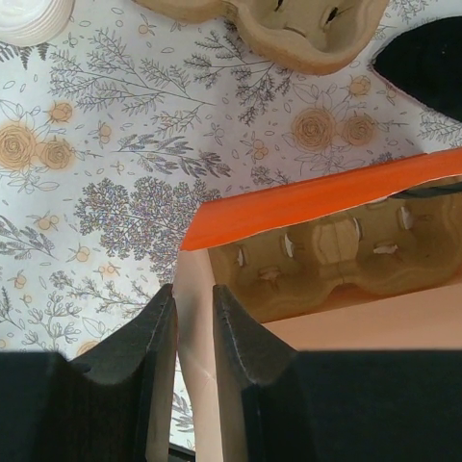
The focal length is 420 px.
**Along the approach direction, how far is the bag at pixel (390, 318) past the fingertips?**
0.075 meters

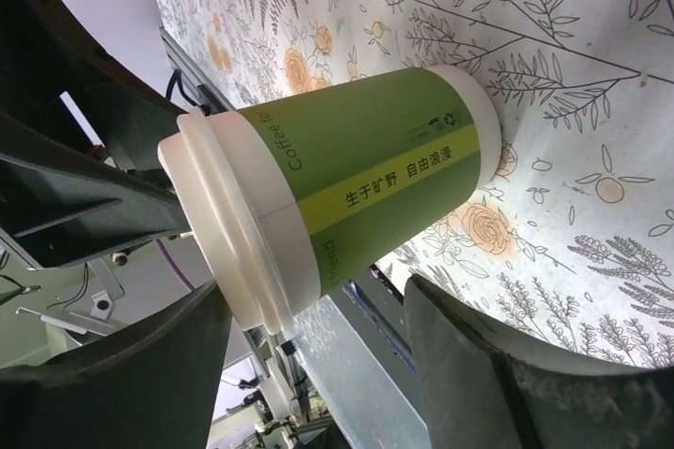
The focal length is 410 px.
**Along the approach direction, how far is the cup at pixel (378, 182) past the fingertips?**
0.013 meters

